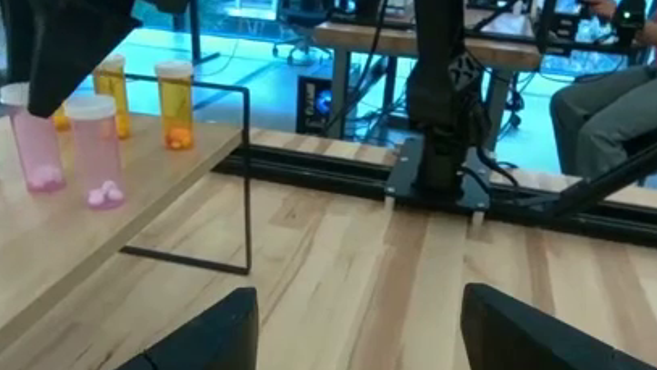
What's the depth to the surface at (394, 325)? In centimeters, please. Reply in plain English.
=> The surface at (394, 325) sits about 44.8 cm away.
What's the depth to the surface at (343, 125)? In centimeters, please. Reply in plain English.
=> The surface at (343, 125) sits about 206.7 cm away.
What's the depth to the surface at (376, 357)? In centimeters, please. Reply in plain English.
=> The surface at (376, 357) sits about 41.1 cm away.
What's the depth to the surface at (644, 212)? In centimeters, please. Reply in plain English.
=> The surface at (644, 212) sits about 63.9 cm away.
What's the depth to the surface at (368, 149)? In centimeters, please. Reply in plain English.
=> The surface at (368, 149) sits about 82.4 cm away.
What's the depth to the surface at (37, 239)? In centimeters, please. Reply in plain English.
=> The surface at (37, 239) sits about 26.3 cm away.
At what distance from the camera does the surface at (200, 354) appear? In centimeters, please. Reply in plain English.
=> The surface at (200, 354) sits about 7.2 cm away.
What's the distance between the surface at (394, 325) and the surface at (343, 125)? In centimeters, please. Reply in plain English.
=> About 165.7 cm apart.
